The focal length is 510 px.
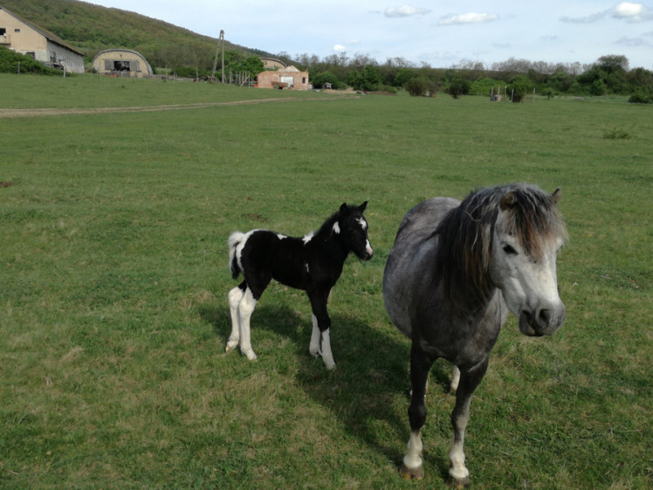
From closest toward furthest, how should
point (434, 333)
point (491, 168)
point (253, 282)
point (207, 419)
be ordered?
point (434, 333) < point (207, 419) < point (253, 282) < point (491, 168)

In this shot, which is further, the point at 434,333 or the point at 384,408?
the point at 384,408

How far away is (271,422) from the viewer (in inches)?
194

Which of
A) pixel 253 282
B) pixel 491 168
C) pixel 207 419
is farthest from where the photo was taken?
pixel 491 168

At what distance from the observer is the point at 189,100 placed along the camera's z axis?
1820 inches

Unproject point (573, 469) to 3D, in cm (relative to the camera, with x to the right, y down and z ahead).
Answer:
(215, 195, 435)

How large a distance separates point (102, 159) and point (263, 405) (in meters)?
16.7

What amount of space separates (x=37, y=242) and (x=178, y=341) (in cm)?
536

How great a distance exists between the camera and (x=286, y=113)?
1486 inches

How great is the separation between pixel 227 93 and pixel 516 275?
56.5 m

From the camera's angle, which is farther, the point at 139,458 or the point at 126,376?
the point at 126,376

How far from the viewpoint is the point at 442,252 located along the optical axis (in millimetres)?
3730

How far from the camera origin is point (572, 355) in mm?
6089

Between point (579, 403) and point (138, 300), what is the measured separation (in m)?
5.88

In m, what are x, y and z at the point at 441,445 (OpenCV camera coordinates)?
(1.06, 1.84, 4.65)

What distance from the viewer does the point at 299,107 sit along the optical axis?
43.1 metres

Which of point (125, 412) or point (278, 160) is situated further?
point (278, 160)

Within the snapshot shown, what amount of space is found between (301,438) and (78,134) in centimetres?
2421

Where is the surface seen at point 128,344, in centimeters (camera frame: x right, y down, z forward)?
(-235, 119, 609)

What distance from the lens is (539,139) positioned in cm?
2831

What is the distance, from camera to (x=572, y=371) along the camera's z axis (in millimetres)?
5764

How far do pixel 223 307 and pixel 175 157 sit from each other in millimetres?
14281

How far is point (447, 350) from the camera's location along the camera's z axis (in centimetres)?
387
